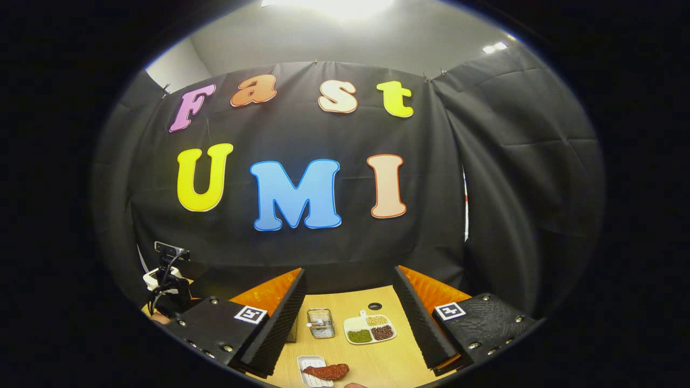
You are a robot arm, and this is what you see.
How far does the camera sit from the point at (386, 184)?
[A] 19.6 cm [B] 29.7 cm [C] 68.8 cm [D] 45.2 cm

[C] 68.8 cm

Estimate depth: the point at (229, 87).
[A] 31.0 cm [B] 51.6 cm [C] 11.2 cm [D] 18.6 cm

[B] 51.6 cm

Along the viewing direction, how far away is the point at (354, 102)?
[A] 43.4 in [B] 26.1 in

[B] 26.1 in

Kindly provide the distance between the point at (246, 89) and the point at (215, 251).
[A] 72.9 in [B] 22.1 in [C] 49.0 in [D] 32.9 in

[D] 32.9 in

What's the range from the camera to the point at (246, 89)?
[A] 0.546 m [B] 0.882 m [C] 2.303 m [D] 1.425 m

[A] 0.546 m

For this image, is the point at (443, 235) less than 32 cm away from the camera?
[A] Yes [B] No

[B] No

